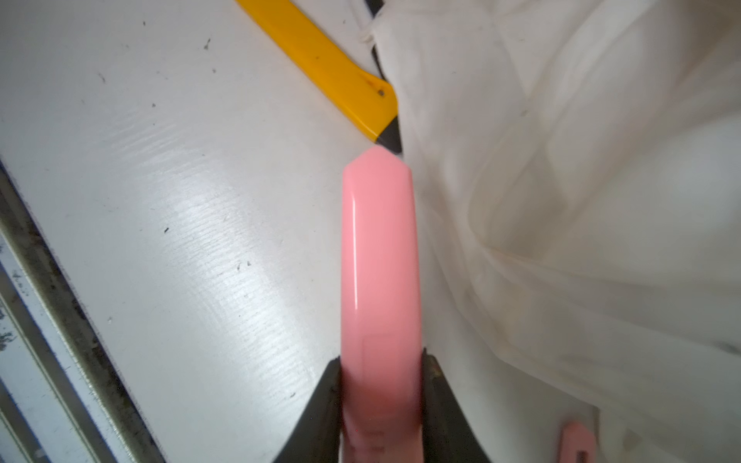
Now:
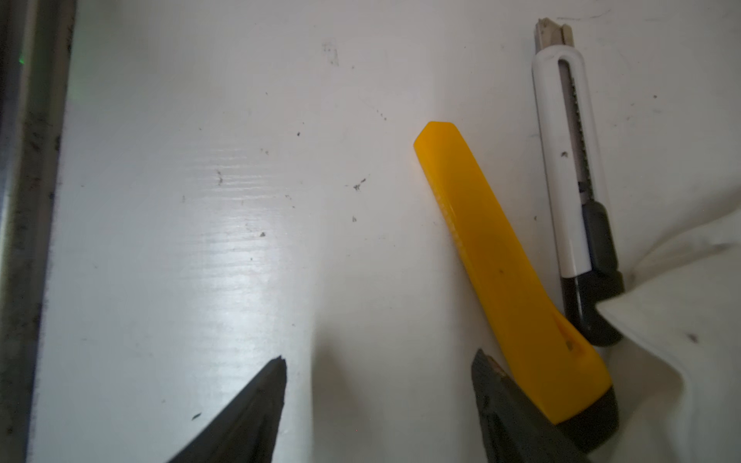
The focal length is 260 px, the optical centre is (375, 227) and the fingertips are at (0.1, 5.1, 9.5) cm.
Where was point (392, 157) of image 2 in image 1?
[223, 16]
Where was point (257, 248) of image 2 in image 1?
[153, 115]
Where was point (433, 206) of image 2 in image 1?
[262, 33]
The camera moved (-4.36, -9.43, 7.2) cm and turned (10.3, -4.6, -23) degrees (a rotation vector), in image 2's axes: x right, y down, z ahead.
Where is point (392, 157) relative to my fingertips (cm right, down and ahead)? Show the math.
Same point in image 1: (223, 16)
Lens distortion: small, but non-square pixels can throw off triangulation
Depth: about 13.4 cm
Right of the camera: about 0.9 cm
Down from the camera: about -3.3 cm
Offset = (right, down, depth) - fingertips = (0.9, -3.3, 13.4) - (0.1, 5.1, 9.5) = (0.8, -8.4, 3.9) cm
Between the fingers? no
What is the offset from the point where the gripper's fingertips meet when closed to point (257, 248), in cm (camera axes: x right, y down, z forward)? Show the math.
Same point in image 1: (153, 115)
Lens distortion: small
With the camera's turn undone = (153, 115) rotated by (-10.3, 4.6, 23) degrees = (245, 108)
Parallax in y = 108 - 248 = -140 px
Pixels from centre = 108 - 227 = -119 px
Depth = (focal length * move down - pixels from centre * move ahead) / parallax = (260 * (-9.43) - (-119) * 7.2) / (-140) = (-2451.8 - (-856.8)) / (-140) = -1595 / (-140) = 11.4 cm
Right of the camera = (x - centre x) * depth / focal length = (257 - 375) * 11.4 / 260 = -5.2 cm
Down from the camera = (y - centre y) * depth / focal length = (248 - 227) * 11.4 / 260 = 0.9 cm
Offset = (right, down, depth) - fingertips = (-5.2, 0.9, 11.4) - (0.1, 5.1, 9.5) = (-5.3, -4.2, 1.9) cm
Between the fingers? no
